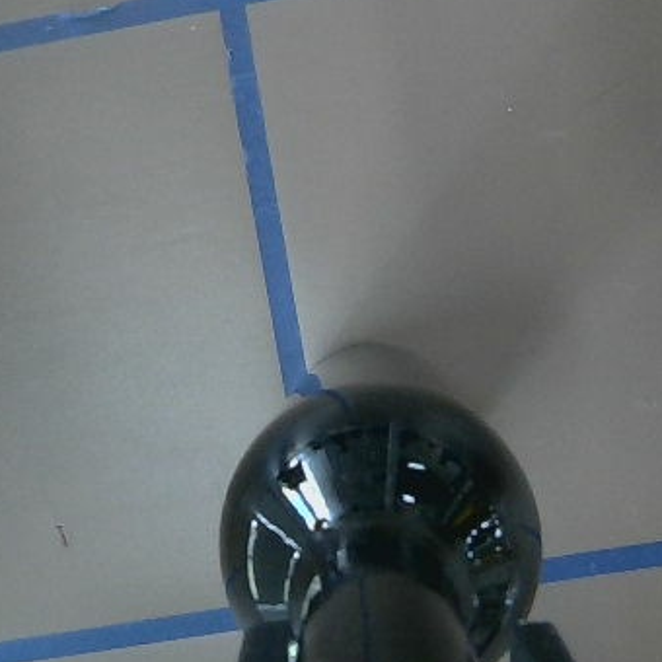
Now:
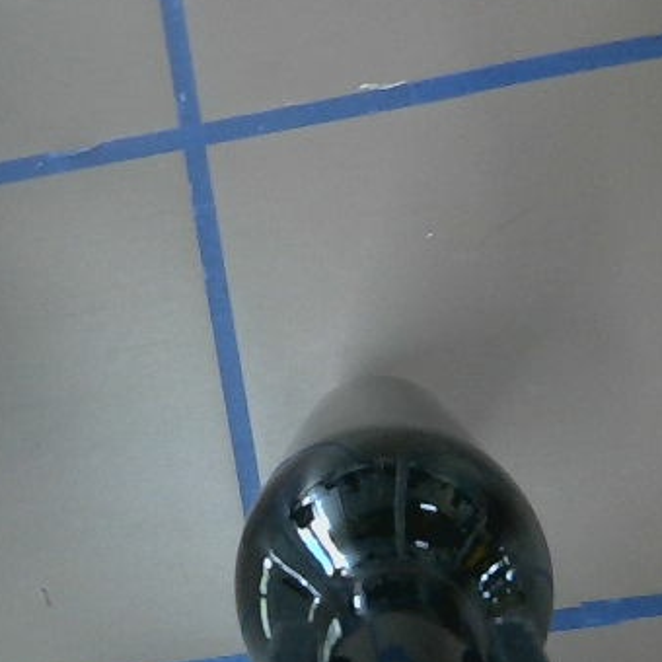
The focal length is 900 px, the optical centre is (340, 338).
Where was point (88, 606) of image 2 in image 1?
[109, 545]
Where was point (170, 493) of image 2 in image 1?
[204, 414]
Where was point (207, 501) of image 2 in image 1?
[247, 422]
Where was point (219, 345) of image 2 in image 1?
[261, 241]
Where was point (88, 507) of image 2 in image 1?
[108, 430]
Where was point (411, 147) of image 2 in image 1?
[488, 6]
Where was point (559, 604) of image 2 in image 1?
[652, 536]
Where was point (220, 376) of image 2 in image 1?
[263, 277]
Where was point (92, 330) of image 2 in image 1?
[112, 223]
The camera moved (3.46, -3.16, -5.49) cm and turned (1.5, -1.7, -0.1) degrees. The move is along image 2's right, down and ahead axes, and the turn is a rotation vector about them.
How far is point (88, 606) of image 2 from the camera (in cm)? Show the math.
In image 1: (109, 545)
Lens distortion: small
Corrected for the turn = (109, 545) rotated by (-1.5, 1.7, 0.1) degrees = (136, 568)
Disparity in x = 136 - 88 = 48 px
Pixels from centre = 136 - 340 = -204 px
Depth = (focal length * move right - pixels from centre * move ahead) / disparity = (900 * 3.46 - (-204) * (-5.49)) / 48 = (3114 - 1119.96) / 48 = 1994.04 / 48 = 41.5 cm
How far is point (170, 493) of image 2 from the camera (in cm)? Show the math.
In image 1: (204, 414)
Lens distortion: small
Corrected for the turn = (204, 414) rotated by (-1.5, 1.7, 0.1) degrees = (231, 437)
Disparity in x = 231 - 170 = 61 px
Pixels from centre = 231 - 340 = -109 px
Depth = (focal length * move right - pixels from centre * move ahead) / disparity = (900 * 3.46 - (-109) * (-5.49)) / 61 = (3114 - 598.41) / 61 = 2515.59 / 61 = 41.2 cm
